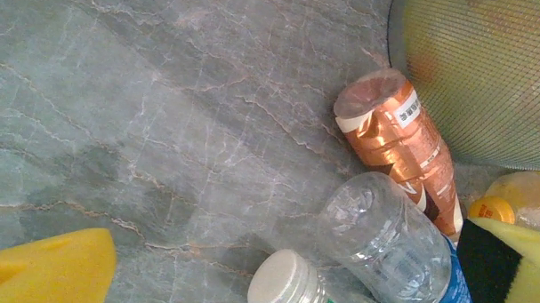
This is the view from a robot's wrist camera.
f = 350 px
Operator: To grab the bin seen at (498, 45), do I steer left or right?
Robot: Right
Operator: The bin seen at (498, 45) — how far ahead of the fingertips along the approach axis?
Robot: About 16.7 centimetres
